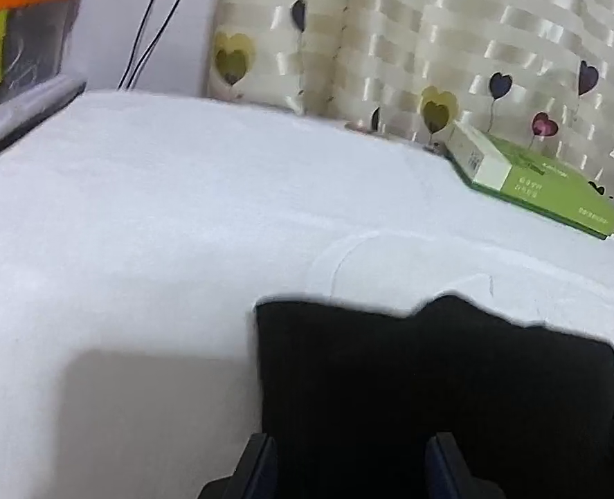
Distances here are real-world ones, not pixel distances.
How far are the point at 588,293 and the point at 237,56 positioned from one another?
0.482 meters

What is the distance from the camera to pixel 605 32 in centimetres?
49.9

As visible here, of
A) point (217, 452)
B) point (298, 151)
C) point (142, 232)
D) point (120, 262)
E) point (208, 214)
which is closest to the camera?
point (217, 452)

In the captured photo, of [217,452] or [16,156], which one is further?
[16,156]

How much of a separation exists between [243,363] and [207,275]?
0.214 ft

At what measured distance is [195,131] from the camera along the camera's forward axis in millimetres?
408

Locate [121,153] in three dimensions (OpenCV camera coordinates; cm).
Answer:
(-15.9, -8.8, 33.8)

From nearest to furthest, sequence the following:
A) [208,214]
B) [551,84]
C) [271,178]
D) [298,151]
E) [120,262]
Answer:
[120,262] → [208,214] → [271,178] → [298,151] → [551,84]

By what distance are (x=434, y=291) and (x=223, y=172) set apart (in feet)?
0.625

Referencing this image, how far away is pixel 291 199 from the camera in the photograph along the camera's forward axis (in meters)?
0.330

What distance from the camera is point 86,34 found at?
0.563 metres

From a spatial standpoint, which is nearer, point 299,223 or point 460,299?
point 460,299

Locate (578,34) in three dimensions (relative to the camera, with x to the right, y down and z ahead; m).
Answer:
(0.397, -0.361, 0.504)

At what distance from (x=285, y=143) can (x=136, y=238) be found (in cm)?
22.0

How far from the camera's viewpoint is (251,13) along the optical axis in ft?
1.528

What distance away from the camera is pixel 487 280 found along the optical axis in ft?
1.006

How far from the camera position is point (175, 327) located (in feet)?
0.651

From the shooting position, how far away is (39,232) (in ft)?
0.766

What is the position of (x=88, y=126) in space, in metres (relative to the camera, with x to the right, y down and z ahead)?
(-0.218, -0.132, 0.378)

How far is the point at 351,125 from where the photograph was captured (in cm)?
55.7

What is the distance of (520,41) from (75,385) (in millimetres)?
657

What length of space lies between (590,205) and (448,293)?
353 mm

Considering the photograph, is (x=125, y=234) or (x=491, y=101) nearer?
(x=125, y=234)
